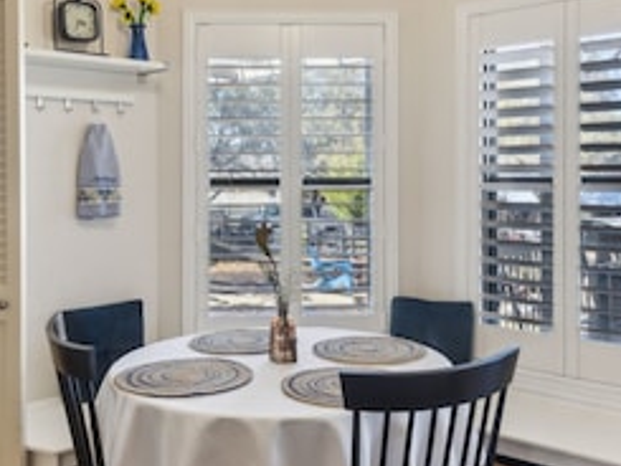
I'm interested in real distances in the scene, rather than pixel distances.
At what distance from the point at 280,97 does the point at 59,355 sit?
66.9 inches

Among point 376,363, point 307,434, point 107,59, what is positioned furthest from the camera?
point 107,59

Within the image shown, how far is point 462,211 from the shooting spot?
335 cm

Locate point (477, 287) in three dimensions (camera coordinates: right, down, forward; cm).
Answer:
(72, 22, 335)

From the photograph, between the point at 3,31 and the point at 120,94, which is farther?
the point at 120,94

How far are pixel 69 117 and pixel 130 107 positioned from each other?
295mm

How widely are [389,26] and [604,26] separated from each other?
0.94m

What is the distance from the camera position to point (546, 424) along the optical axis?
2.90 meters

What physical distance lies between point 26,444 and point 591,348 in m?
2.09

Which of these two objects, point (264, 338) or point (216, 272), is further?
point (216, 272)

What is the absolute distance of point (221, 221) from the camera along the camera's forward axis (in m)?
3.46

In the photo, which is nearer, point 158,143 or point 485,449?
point 485,449

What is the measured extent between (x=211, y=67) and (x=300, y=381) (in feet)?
5.63

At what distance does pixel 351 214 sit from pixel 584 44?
1.21 metres

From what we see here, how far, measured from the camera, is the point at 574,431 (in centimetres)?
281

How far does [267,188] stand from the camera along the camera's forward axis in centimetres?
344

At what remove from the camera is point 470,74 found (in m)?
3.28

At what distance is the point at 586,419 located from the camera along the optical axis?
2.94 m

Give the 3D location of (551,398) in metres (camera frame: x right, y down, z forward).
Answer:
(0.96, 0.65, 3.15)

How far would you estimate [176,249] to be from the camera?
3473 mm

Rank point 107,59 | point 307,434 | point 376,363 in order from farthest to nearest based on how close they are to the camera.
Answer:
point 107,59 > point 376,363 > point 307,434

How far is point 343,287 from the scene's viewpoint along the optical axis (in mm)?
3490

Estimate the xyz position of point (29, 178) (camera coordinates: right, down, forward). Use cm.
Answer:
(-113, -22, 305)
